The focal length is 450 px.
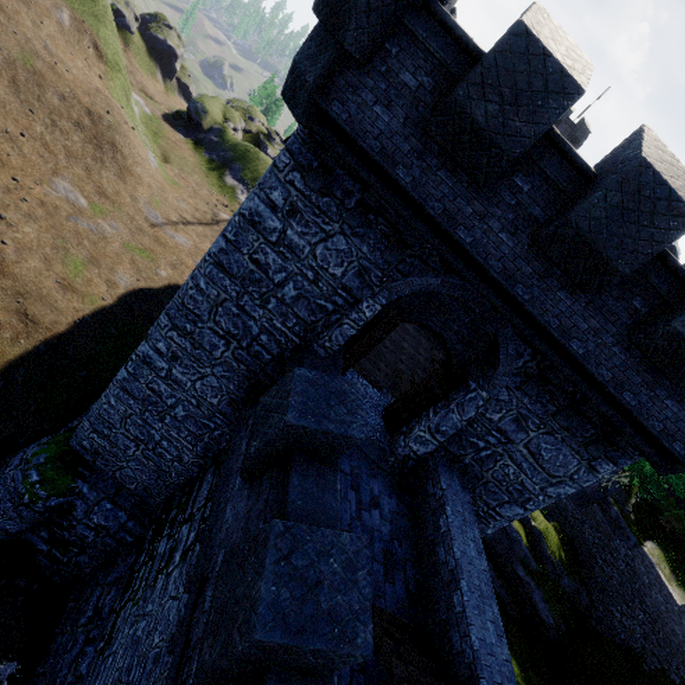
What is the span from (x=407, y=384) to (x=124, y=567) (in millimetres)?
9894

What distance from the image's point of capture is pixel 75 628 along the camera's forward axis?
12.7 meters

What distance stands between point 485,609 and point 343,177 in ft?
27.4

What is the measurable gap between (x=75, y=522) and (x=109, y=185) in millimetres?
20086

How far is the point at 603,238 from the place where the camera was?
6.90m

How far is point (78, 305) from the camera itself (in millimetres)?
19307

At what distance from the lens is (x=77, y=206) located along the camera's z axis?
23.0 meters

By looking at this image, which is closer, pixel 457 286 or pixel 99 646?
pixel 457 286

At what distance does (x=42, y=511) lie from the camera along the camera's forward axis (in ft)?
42.9

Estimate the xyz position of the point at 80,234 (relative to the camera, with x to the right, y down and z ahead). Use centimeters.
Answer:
(-1328, -548, 2197)

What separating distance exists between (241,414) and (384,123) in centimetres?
710

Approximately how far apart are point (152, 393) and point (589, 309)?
10.3m

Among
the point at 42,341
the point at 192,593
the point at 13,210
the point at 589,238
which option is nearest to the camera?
the point at 589,238

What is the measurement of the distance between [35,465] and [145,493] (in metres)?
3.18

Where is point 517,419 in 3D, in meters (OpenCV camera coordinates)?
(3.78, 1.66, 9.86)

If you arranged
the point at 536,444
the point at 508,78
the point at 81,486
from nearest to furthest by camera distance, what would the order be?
1. the point at 508,78
2. the point at 536,444
3. the point at 81,486

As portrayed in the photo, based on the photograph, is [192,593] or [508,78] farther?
[192,593]

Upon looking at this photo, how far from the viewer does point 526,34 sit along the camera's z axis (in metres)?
5.91

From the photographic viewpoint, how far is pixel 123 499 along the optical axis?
13836mm

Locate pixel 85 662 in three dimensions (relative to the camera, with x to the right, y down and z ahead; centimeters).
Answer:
(-648, 802, 1134)

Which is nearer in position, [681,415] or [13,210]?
[681,415]

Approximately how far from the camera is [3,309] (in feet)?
56.1

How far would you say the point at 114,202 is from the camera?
1000 inches
